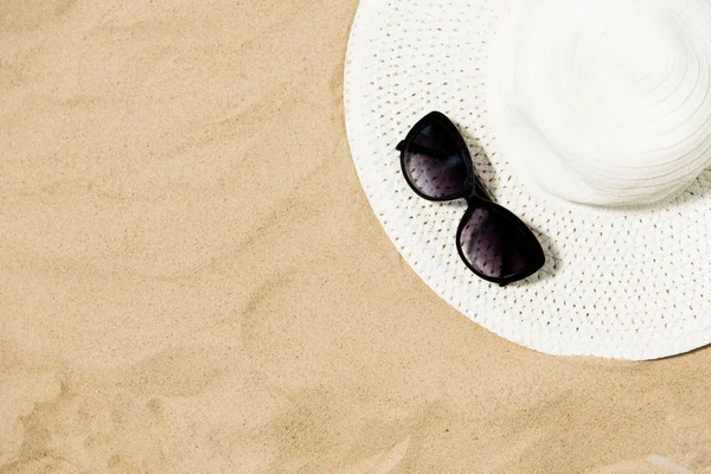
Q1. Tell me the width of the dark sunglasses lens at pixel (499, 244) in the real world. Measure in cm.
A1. Close to 6.4 centimetres.

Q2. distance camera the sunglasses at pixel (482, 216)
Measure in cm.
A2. Looks like 75.0 centimetres.

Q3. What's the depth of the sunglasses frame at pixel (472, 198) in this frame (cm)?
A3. 74.8 centimetres, roughly.

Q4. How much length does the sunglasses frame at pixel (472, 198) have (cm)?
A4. Approximately 13.7 centimetres.

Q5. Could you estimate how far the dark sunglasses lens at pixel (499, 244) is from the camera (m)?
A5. That's 0.750 metres.

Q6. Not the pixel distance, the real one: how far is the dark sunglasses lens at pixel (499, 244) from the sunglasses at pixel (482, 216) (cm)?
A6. approx 2.4 centimetres

